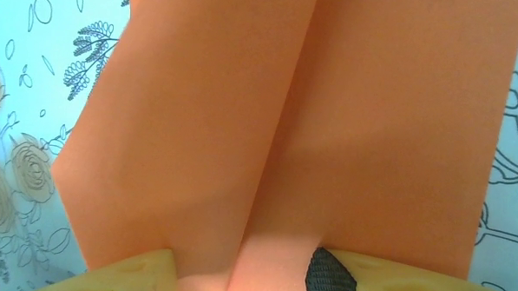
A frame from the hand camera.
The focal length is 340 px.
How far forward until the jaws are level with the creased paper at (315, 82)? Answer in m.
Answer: 0.009 m or so.
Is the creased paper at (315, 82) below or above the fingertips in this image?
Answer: The creased paper at (315, 82) appears above the fingertips in the image.
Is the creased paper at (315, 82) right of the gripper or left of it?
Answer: Hmm, right.
